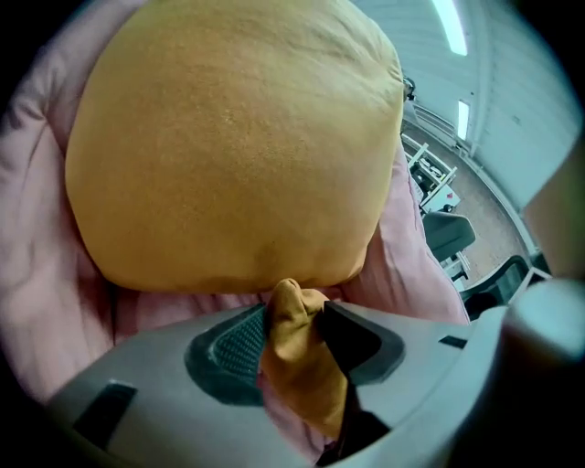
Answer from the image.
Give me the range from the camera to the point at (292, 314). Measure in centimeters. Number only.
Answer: 10.0
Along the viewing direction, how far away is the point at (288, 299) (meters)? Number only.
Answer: 0.101
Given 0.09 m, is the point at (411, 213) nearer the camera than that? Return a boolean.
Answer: false
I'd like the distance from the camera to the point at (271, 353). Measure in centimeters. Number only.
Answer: 9.6
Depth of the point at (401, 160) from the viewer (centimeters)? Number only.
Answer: 22.6
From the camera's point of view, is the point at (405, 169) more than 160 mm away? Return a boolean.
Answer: true
